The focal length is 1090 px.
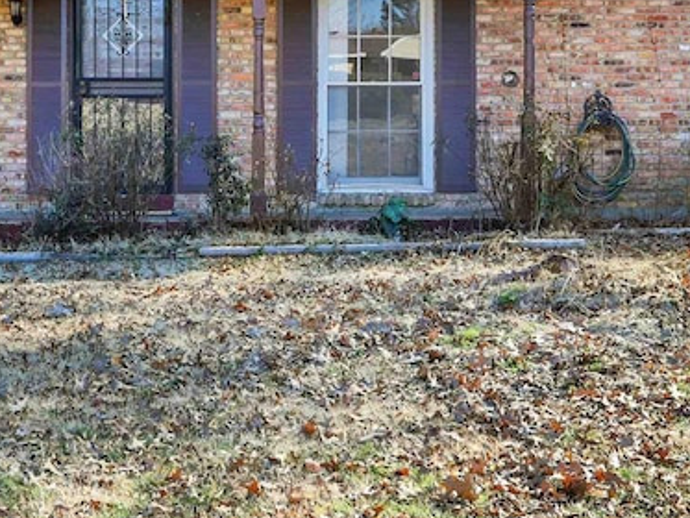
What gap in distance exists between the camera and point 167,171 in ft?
33.1

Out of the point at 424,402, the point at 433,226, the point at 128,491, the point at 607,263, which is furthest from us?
the point at 433,226

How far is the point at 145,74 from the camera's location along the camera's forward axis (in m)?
10.4

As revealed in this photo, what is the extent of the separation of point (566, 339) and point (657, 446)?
1.62 metres

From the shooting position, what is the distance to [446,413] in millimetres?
5060

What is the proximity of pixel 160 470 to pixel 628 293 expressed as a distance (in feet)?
13.2

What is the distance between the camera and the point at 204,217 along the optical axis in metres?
9.80

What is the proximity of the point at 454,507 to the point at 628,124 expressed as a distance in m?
7.46

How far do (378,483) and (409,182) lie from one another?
6.79 m

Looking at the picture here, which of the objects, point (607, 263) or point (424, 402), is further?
point (607, 263)

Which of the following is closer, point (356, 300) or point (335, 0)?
point (356, 300)

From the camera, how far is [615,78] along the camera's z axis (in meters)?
10.8

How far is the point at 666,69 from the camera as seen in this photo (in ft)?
35.5

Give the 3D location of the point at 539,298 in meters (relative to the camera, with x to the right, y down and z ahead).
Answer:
(1.22, 0.24, 7.24)

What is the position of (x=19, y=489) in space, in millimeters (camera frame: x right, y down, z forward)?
(-1227, 863, 4102)

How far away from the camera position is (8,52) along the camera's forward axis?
10.1 metres

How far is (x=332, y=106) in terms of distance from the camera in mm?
10694

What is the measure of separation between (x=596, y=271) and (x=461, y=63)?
3.24 metres

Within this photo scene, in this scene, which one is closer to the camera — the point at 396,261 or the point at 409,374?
the point at 409,374

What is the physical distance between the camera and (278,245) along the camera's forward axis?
29.8 feet

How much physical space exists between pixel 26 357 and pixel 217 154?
13.4ft

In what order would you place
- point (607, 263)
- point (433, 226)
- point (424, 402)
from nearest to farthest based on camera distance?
point (424, 402), point (607, 263), point (433, 226)

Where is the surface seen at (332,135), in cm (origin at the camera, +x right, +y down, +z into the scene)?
(-14, -122, 1076)
